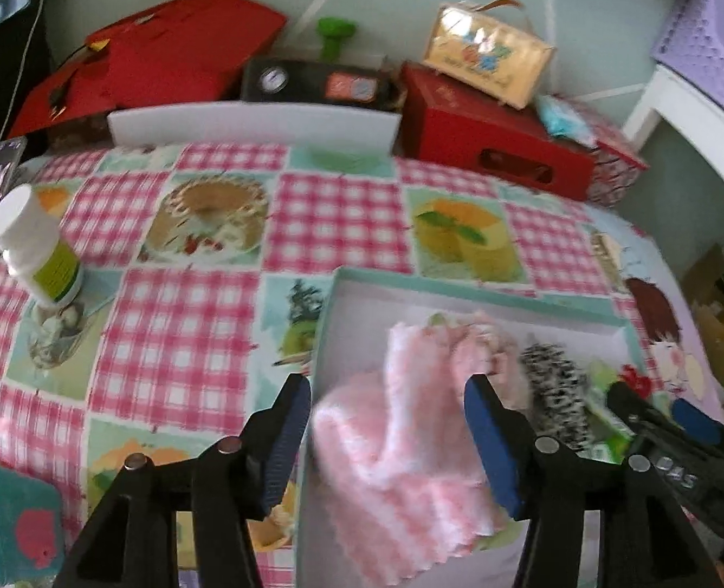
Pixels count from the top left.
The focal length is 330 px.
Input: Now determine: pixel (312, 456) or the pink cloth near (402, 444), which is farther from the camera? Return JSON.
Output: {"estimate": "pixel (312, 456)"}
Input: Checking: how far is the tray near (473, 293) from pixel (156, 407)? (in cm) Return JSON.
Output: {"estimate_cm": 23.9}
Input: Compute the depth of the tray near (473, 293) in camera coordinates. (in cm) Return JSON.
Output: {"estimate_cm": 24.0}
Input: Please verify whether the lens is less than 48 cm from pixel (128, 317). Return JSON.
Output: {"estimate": true}
